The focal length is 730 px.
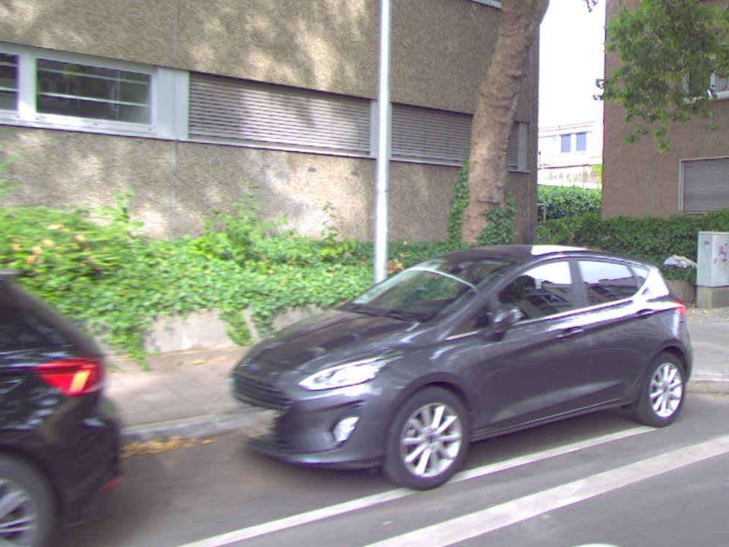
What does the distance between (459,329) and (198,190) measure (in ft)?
31.8

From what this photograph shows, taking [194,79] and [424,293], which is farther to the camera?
[194,79]

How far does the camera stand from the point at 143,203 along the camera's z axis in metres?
13.1

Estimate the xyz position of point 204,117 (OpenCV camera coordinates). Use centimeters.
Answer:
(-284, -272, 1370)

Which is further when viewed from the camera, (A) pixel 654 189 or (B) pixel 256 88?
(A) pixel 654 189

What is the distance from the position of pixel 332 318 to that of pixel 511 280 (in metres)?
1.29

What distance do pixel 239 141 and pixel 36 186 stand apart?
335 cm

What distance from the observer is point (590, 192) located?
112 feet

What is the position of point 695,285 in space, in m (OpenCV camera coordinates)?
(6.14, 0.23, 12.88)

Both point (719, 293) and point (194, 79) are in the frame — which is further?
point (194, 79)

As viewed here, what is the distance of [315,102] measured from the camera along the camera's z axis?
1482cm

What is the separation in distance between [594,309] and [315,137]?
33.6 ft

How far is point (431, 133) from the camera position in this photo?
16.4 metres

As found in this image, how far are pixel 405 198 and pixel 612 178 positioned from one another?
353 inches

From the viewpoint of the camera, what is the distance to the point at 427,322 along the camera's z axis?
4702 millimetres

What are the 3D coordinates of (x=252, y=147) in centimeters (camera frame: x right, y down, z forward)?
(-205, -227, 1405)

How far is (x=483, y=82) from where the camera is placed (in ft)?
37.3

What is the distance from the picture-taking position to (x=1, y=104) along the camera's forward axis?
13885 millimetres

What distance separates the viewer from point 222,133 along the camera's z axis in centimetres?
1396

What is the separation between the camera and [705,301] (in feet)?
41.5

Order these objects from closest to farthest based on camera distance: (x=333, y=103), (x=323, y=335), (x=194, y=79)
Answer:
(x=323, y=335) → (x=194, y=79) → (x=333, y=103)

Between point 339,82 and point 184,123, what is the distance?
3205 mm

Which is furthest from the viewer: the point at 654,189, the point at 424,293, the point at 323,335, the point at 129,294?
the point at 654,189
